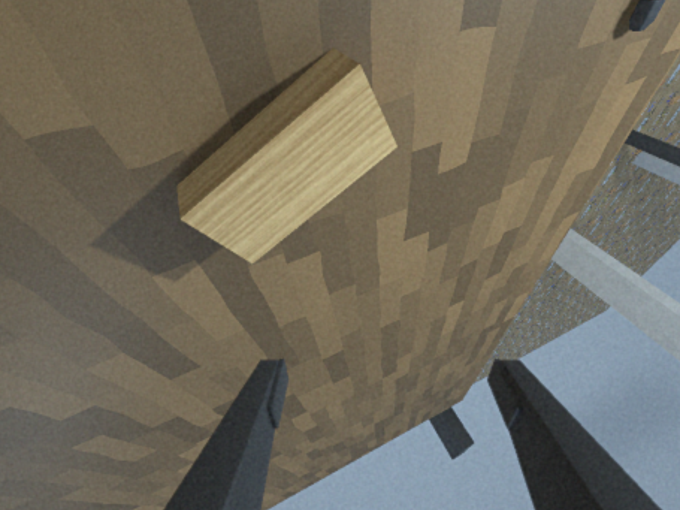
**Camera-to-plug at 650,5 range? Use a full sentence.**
From the lens, the plug at 650,5 is about 0.21 meters away.

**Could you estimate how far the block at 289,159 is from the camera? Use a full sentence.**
The picture puts the block at 289,159 at a depth of 0.16 meters.

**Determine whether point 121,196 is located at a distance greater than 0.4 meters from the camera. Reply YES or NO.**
NO

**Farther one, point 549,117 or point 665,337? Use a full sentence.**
Of point 549,117 and point 665,337, the more distant from the viewpoint is point 665,337.

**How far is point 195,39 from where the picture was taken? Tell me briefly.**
Point 195,39 is at a depth of 0.14 meters.

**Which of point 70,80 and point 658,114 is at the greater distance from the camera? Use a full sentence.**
Of point 70,80 and point 658,114, the one farther from the camera is point 658,114.

